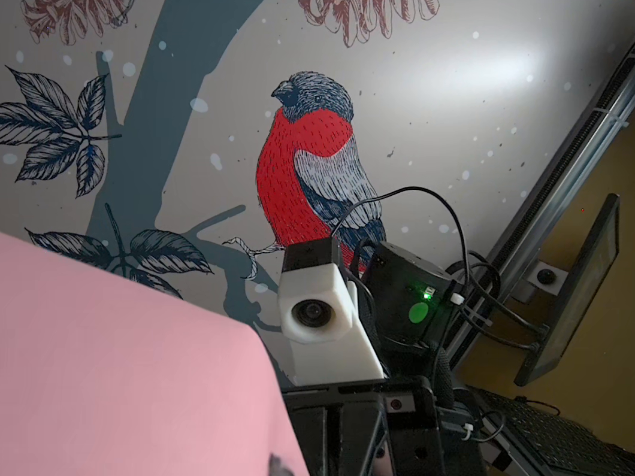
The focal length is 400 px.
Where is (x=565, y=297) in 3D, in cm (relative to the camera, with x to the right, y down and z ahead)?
(27.6, 6.5, 49.5)

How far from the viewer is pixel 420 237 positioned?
0.662 m

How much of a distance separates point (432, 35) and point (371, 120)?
0.427ft

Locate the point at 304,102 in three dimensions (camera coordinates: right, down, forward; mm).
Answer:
(-24, -180, 589)

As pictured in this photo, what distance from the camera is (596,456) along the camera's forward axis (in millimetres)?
664

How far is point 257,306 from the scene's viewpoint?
0.649m

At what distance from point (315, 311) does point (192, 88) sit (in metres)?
0.460

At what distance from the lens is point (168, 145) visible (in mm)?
571

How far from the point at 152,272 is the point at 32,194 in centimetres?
20.6

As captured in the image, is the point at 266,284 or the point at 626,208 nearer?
the point at 266,284

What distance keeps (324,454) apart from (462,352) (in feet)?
1.758

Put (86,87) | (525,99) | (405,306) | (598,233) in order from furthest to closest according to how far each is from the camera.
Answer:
(525,99) > (86,87) > (598,233) > (405,306)

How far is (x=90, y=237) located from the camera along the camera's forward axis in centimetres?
58.2

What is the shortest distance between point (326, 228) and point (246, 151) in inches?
6.46

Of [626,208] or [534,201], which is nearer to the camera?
[534,201]

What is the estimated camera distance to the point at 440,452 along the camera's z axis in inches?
8.80

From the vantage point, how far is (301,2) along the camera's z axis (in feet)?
1.832

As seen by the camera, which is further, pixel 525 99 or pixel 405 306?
pixel 525 99

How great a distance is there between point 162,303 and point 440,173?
0.603 meters

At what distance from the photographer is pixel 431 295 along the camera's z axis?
0.955 feet

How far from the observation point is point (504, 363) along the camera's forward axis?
0.716 metres

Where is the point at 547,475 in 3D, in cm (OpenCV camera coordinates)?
(27.4, 27.0, 51.6)

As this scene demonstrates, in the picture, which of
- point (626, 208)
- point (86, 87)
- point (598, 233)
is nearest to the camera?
point (598, 233)
